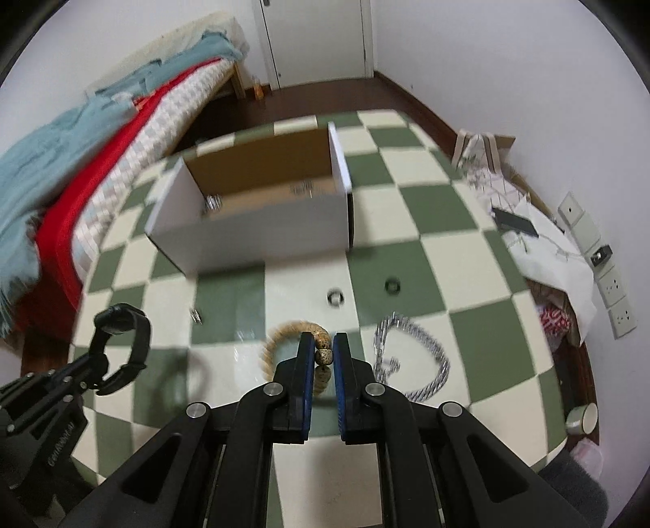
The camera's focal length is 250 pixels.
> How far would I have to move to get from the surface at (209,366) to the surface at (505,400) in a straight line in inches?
Approximately 9.6 in.
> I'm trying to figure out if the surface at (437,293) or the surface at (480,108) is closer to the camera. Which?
Should be the surface at (437,293).
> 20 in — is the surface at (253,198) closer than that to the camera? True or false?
true
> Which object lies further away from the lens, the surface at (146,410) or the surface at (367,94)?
The surface at (367,94) is further away.
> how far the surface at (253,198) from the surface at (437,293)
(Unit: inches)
Looks like 8.7 in.
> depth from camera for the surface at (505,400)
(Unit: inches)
5.5 in from the camera.
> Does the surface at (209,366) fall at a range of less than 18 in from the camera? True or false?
true
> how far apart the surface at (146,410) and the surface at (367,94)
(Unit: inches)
I get 78.9 in.
